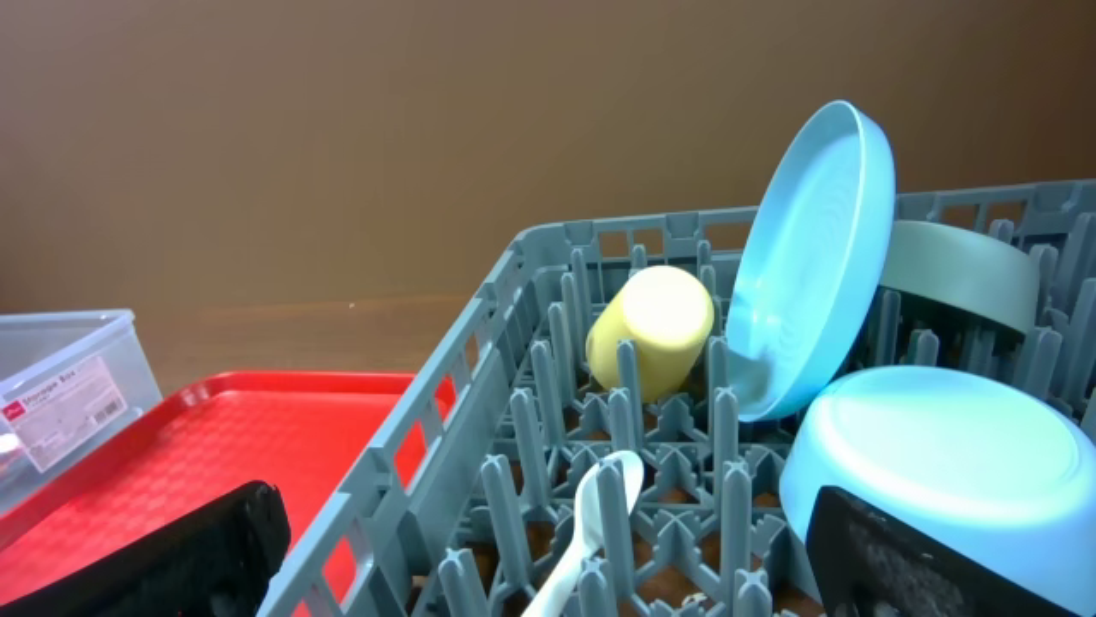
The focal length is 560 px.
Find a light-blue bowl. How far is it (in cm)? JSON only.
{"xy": [819, 233], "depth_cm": 33.7}
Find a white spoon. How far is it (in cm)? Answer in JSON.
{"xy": [588, 539], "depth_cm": 27.1}
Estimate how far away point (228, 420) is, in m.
0.484
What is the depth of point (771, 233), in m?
0.391
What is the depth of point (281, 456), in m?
0.426
